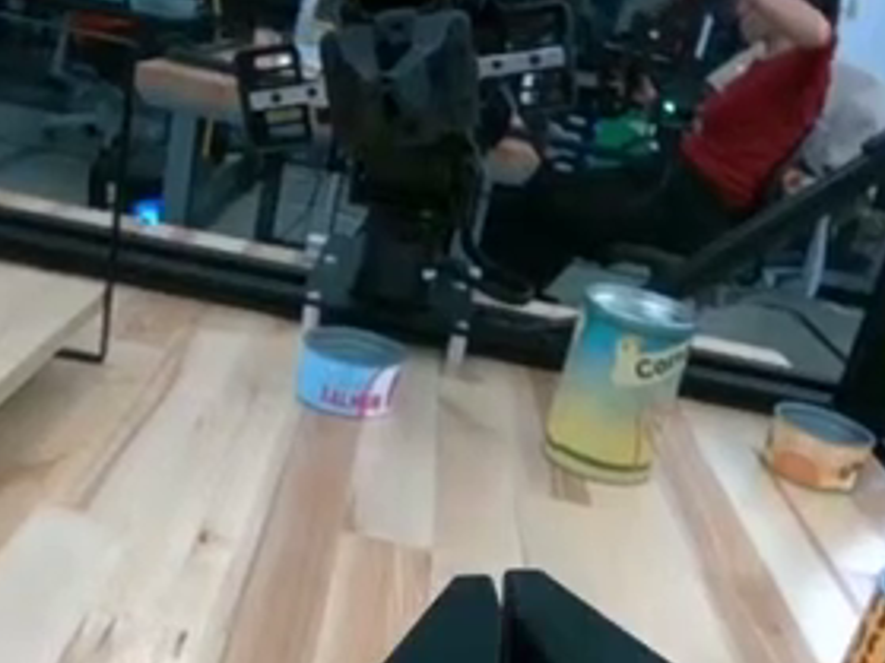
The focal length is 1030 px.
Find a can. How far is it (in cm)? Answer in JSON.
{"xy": [635, 328], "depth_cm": 57.9}
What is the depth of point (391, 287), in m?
0.74
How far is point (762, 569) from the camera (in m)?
0.54
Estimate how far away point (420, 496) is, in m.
0.54
